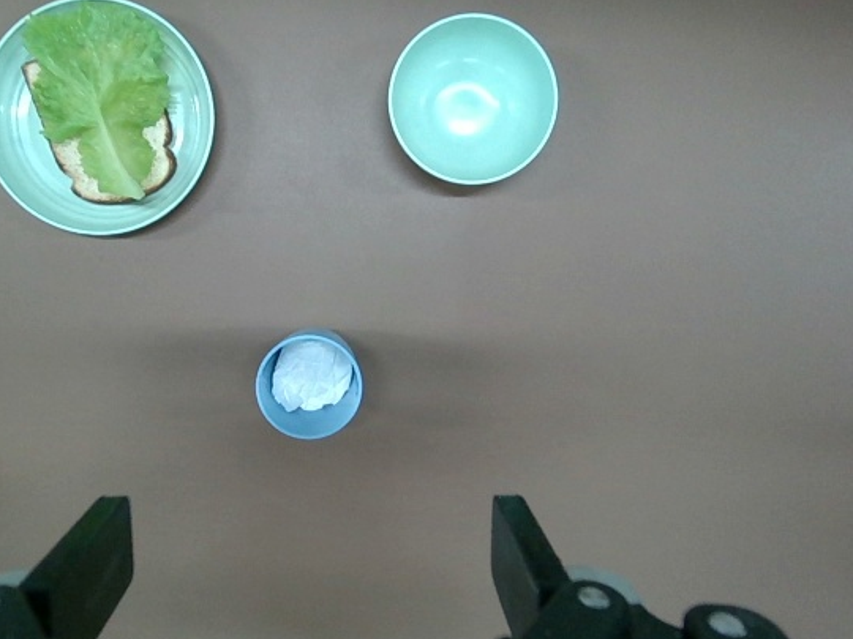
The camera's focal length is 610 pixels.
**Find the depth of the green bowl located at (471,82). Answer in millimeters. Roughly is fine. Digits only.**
527

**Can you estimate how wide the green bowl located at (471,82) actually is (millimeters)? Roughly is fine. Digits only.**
135

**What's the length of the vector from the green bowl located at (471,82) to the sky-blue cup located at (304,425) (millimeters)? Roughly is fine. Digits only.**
322

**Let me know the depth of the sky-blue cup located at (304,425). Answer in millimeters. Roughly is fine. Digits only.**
490

